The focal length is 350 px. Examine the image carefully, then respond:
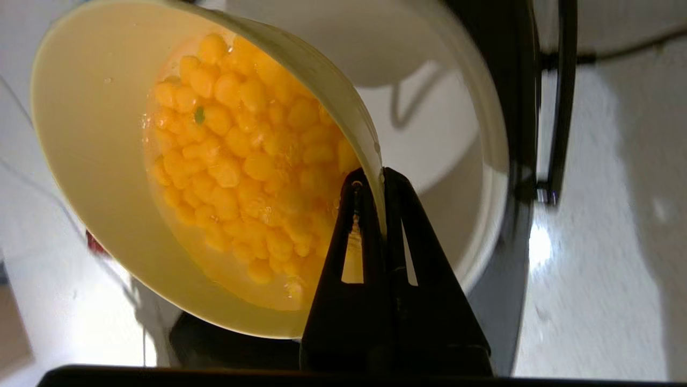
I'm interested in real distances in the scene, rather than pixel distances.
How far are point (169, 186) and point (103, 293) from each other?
61.9 centimetres

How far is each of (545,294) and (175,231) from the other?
1.177 ft

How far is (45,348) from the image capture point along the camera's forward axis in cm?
76.0

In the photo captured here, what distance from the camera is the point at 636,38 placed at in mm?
273

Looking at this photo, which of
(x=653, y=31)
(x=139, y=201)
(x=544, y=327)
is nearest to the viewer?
(x=139, y=201)

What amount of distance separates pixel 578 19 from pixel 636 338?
30.2cm

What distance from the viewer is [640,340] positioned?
334 mm

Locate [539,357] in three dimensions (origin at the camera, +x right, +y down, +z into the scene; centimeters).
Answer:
(21.4, 18.1, 38.1)

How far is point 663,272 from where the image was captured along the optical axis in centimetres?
31.0

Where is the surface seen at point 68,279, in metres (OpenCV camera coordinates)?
(-0.538, 0.166, 0.666)

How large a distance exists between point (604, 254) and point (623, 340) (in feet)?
0.304

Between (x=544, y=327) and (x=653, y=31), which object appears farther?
(x=544, y=327)

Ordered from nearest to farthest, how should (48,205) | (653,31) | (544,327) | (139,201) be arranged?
(139,201) → (653,31) → (544,327) → (48,205)

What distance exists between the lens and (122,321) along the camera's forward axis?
62.8cm

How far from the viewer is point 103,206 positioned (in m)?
0.157

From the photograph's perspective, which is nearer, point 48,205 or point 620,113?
point 620,113

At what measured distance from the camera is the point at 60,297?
2.267ft

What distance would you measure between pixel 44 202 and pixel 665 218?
894 millimetres

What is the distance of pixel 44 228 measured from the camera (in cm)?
65.5

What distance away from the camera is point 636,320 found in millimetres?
331

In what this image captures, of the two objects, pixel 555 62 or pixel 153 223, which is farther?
pixel 555 62

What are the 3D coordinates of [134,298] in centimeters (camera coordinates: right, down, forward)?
(-36.1, 17.8, 59.0)

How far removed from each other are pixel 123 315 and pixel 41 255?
0.232m
